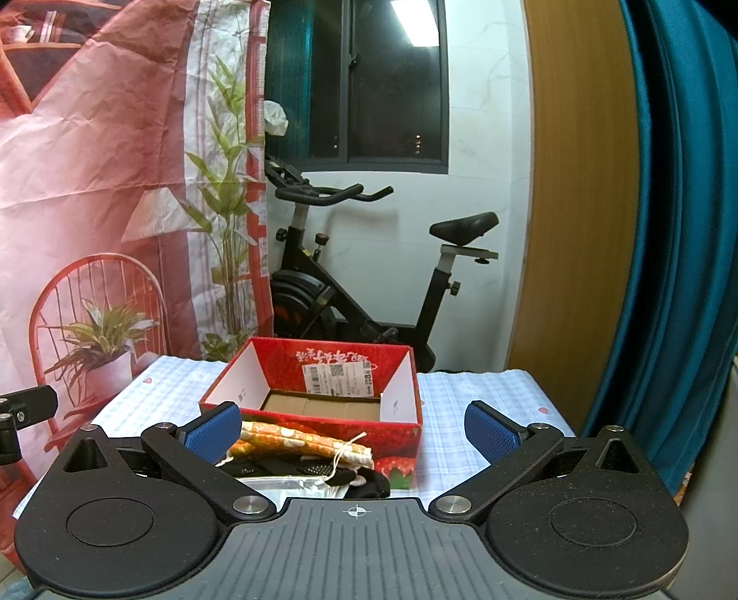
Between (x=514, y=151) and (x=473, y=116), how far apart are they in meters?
0.234

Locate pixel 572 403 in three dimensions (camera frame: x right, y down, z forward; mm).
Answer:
(625, 230, 821)

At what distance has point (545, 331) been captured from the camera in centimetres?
79.2

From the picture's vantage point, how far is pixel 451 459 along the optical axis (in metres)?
0.509

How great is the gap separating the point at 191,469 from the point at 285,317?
4.449 ft

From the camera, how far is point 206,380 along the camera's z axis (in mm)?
716

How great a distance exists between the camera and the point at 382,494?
14.09 inches

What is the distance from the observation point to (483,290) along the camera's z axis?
139.7cm

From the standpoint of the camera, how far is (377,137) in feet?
4.718

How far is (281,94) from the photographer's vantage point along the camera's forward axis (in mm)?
1542

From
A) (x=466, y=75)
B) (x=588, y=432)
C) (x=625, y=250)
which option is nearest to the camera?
(x=625, y=250)

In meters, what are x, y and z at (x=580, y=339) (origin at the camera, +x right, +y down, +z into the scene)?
(0.593, 0.044, 0.760)

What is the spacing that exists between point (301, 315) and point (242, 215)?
475 millimetres

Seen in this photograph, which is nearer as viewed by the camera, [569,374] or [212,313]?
[569,374]

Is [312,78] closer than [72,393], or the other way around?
[72,393]

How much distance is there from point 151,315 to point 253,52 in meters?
0.935

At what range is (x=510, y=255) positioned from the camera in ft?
4.021

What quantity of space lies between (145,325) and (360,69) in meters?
1.475

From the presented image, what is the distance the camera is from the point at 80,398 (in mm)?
579

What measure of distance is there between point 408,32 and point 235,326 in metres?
1.547

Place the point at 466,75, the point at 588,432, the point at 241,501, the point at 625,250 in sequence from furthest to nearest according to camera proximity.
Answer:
the point at 466,75
the point at 588,432
the point at 625,250
the point at 241,501

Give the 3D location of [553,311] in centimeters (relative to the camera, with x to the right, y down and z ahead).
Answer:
(50.7, -2.6, 76.9)

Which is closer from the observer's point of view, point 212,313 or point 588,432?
point 588,432
